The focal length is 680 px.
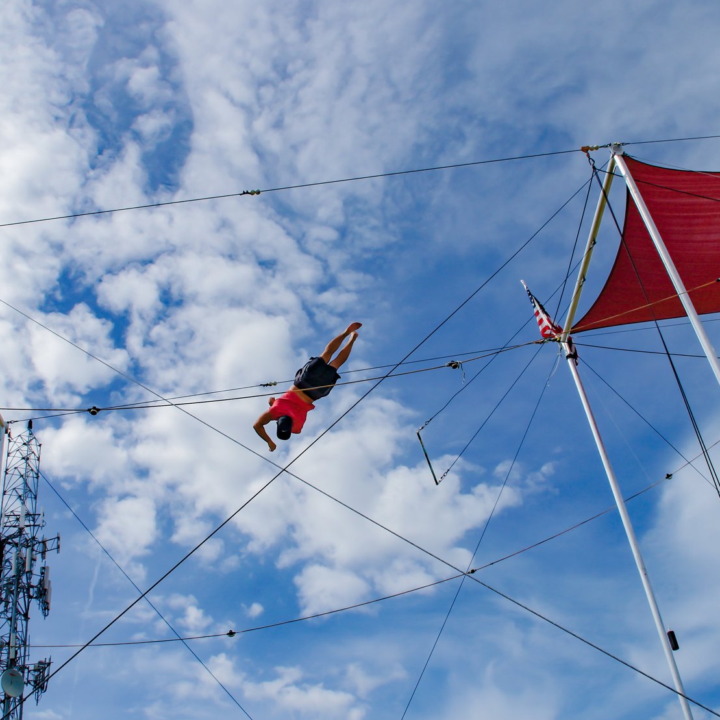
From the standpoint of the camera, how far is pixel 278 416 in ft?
31.0

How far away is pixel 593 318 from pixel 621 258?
118 cm

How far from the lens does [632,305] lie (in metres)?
12.2

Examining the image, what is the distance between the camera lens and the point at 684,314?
1255cm

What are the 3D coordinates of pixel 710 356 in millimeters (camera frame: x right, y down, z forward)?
(4235, -39, 8266)

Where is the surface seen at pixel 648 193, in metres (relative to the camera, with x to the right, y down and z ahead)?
(4.55, -2.63, 10.76)

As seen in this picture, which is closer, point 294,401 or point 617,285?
point 294,401

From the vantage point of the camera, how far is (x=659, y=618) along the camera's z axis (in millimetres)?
9919

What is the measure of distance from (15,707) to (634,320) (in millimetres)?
11381

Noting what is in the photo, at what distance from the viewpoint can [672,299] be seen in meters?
11.9

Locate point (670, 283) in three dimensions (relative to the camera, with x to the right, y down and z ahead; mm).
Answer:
(5401, -1335, 11889)

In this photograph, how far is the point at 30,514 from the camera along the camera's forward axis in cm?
2361

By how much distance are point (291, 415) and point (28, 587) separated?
1909cm

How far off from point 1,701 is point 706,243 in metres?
21.9

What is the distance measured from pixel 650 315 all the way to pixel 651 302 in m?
0.51

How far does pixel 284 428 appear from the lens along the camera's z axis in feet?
30.5

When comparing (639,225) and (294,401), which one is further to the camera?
(639,225)

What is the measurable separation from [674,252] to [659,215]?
83cm

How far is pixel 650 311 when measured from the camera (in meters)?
12.1

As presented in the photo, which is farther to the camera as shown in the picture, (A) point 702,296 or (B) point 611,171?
(A) point 702,296

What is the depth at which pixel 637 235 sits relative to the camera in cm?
1140
